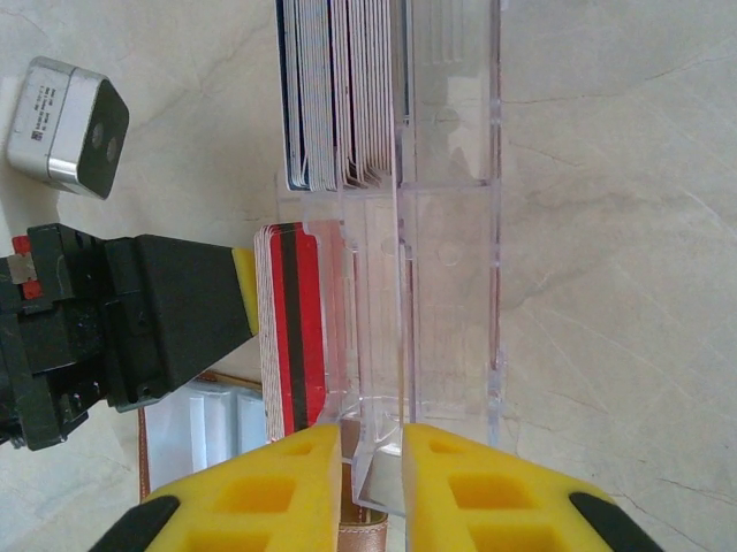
Does the point at 161,105 or the point at 173,363 sit farther from the camera? the point at 161,105
What's the z-distance of the point at 500,331 from the camera? 19.4 cm
From where the camera sits, does the point at 574,211 lie nearer than the point at 489,450? True or false? false
